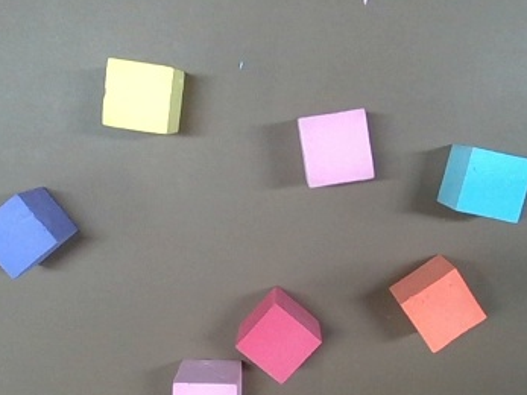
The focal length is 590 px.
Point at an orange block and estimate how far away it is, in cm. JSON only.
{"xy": [433, 295], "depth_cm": 55.4}
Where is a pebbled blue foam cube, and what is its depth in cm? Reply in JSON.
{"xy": [28, 227], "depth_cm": 55.0}
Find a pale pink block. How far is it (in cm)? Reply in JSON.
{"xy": [207, 388], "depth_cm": 57.8}
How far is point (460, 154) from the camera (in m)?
0.556
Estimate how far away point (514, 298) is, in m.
0.616
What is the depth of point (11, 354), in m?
0.637
